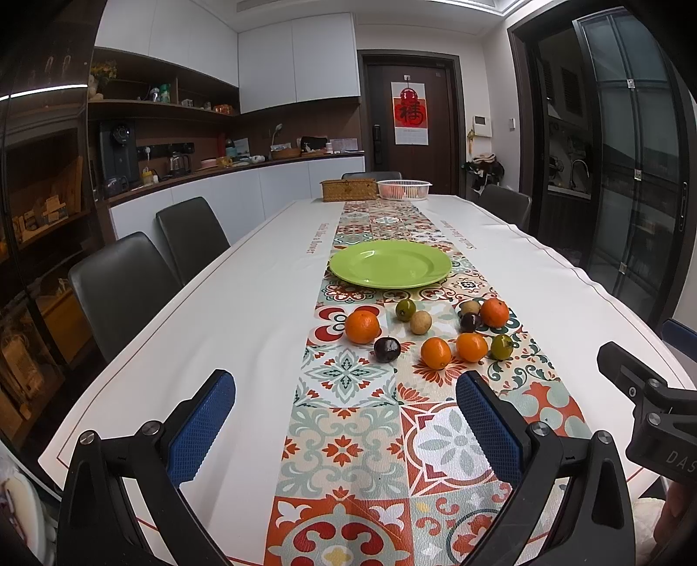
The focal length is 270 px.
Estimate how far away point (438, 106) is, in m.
2.03
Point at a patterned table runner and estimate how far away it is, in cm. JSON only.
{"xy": [386, 476], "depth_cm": 16.7}
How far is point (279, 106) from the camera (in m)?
1.74
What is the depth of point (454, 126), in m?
2.09
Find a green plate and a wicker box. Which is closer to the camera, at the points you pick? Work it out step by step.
Green plate: at (378, 264), depth: about 49.5 cm
Wicker box: at (347, 189), depth: about 117.7 cm
Compare the depths: 49.5 < 117.7
Closer to the camera: green plate
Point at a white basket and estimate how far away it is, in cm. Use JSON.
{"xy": [400, 189], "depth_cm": 111.3}
